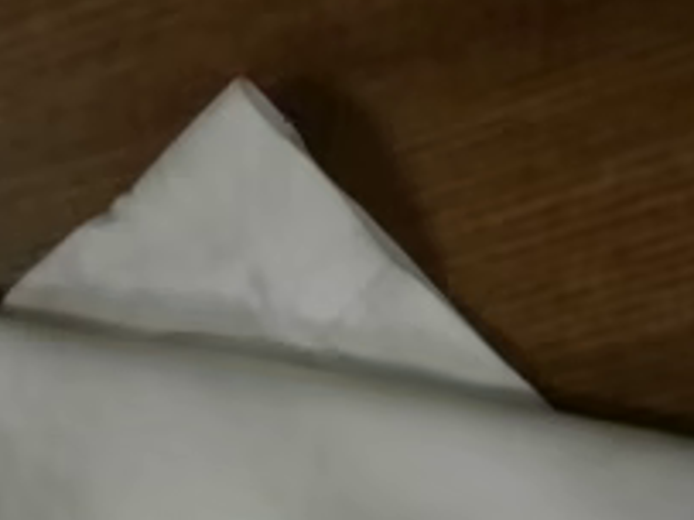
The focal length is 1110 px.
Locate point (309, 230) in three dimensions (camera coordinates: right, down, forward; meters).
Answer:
(-0.006, -0.005, 0.182)

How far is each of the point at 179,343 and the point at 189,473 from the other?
2.2 cm

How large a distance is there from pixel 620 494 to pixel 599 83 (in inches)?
2.46

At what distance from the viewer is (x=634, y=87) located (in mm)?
173

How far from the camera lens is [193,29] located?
0.188 meters

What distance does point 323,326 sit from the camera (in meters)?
0.180

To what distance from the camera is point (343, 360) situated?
0.179 metres

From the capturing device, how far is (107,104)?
0.190 meters

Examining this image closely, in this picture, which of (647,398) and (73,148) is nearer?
(647,398)

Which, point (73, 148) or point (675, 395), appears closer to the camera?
point (675, 395)

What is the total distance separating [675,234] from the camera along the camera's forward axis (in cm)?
17.0

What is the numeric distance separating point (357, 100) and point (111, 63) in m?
0.044

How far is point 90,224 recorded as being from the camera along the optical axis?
0.621 ft

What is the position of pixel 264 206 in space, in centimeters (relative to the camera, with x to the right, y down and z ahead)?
(-1.4, -0.9, 18.4)

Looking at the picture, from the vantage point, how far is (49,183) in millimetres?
191

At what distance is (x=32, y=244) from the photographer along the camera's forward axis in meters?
0.191

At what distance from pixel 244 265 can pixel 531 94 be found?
2.10 inches

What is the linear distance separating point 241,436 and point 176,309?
2.4 cm

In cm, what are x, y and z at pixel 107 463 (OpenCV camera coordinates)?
(-4.1, 3.5, 18.6)
